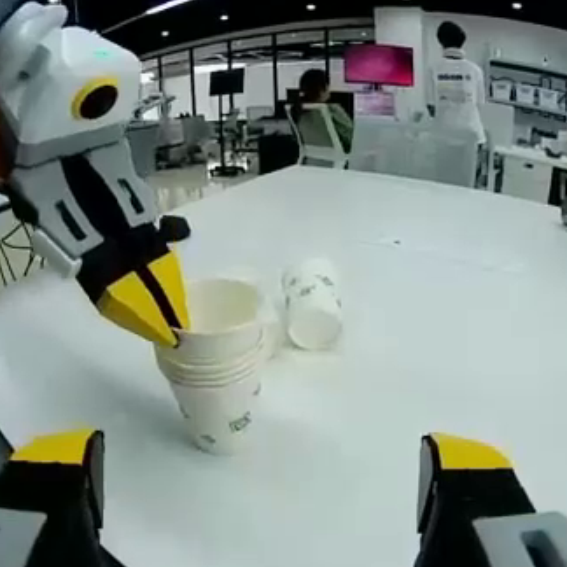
the cup seen at (x=314, y=307) width, estimated ... 0.054 meters
the cup seen at (x=314, y=307) span ... 0.096 meters
